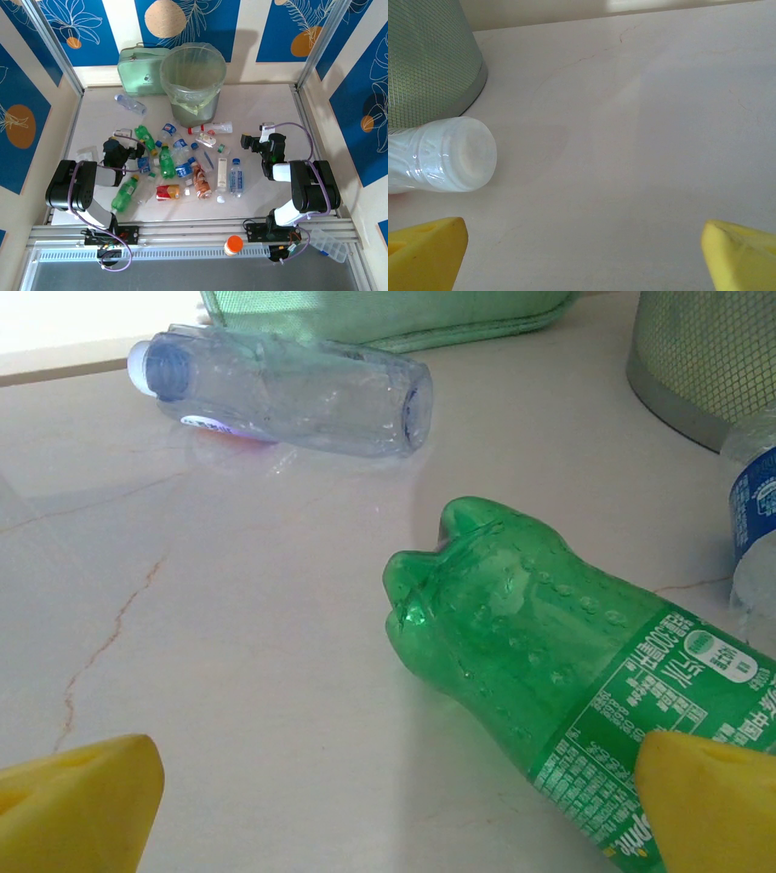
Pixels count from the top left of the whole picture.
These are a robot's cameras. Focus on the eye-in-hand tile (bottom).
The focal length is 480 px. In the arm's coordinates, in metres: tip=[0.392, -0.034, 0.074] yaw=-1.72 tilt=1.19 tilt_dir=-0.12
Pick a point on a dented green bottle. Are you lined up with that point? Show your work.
Dented green bottle: at (545, 655)
Where the gripper would land if it went straight down: (409, 841)
Error right in the image ≈ 0.036 m
Error up in the image ≈ 0.027 m
Image right, in the arm's axes = (cos(yaw), sin(yaw)) = (cos(-1.72), sin(-1.72)) = (-0.149, -0.989)
Image up, in the arm's axes = (-sin(yaw), cos(yaw)) = (0.989, -0.149)
Move = error right × image right + error up × image up = 0.036 × (-0.149, -0.989) + 0.027 × (0.989, -0.149) = (0.021, -0.040) m
Goal = tip + move = (0.392, -0.034) + (0.021, -0.040) = (0.413, -0.074) m
Distance to move = √(0.021² + (-0.040)²) = 0.045 m
Lined up (within 0.02 m)? 0.045 ≥ 0.02, so no
